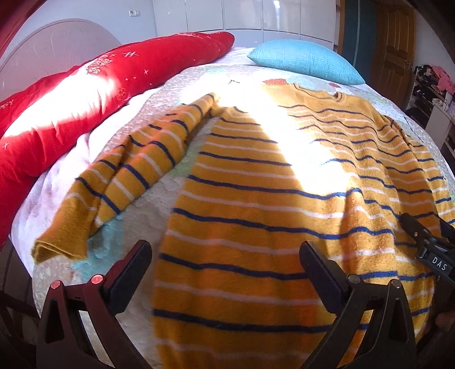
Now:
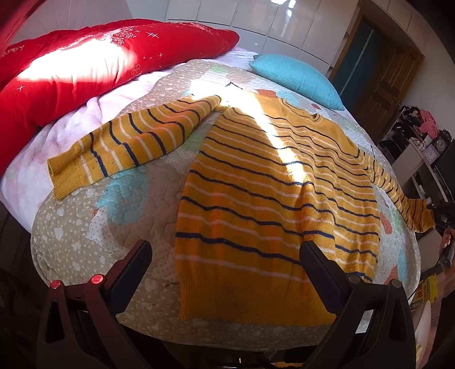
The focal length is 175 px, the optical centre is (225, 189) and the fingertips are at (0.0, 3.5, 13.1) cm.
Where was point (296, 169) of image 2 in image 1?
[332, 172]
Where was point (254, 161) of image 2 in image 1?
[268, 172]
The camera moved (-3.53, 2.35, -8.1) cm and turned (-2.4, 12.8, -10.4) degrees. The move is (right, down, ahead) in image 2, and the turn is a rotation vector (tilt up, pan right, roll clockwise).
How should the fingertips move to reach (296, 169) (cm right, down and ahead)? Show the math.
Same point in image 1: (332, 172)
Lens distortion: too large to triangulate
Estimated depth: about 25.6 cm
Right of the camera: about 11.1 cm
Down from the camera: about -3.1 cm
Offset = (right, down, depth) - fingertips = (11.1, -3.1, 25.6) - (0.0, 3.5, 13.1) = (11.1, -6.6, 12.5) cm
Between the fingers? no
